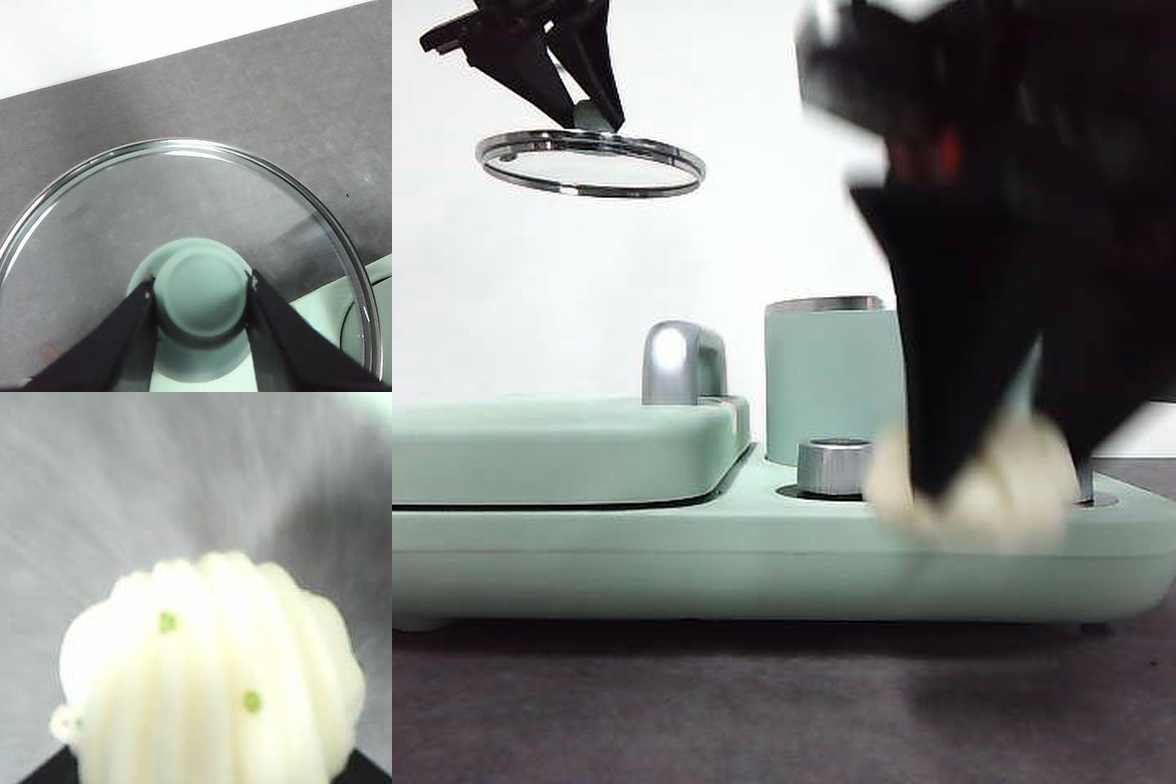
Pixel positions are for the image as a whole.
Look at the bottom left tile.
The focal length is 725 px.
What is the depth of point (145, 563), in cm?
19.1
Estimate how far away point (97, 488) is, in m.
0.190
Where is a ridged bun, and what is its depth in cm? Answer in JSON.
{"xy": [205, 736], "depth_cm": 9.8}
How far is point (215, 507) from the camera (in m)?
0.186
